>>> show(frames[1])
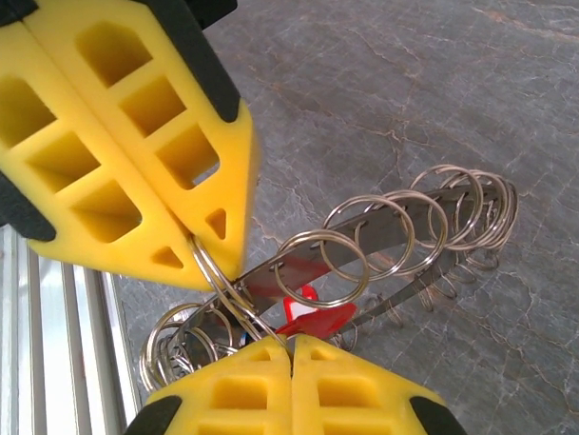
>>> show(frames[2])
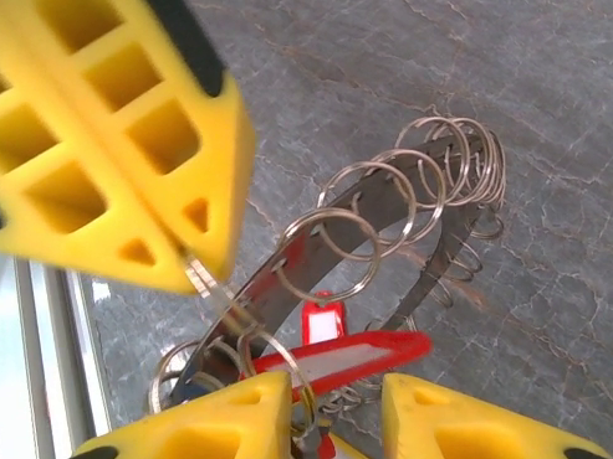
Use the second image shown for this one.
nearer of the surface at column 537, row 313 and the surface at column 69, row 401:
surface at column 537, row 313
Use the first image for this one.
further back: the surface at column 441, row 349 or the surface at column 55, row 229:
surface at column 441, row 349
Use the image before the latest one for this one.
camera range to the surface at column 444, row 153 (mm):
272
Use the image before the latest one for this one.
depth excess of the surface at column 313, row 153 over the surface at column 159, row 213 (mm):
223
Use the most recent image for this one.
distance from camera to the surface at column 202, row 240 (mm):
92
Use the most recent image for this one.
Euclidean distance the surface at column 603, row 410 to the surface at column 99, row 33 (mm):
231
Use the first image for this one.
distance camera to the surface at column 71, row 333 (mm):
270
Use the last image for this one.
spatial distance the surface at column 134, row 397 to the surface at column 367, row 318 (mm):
128
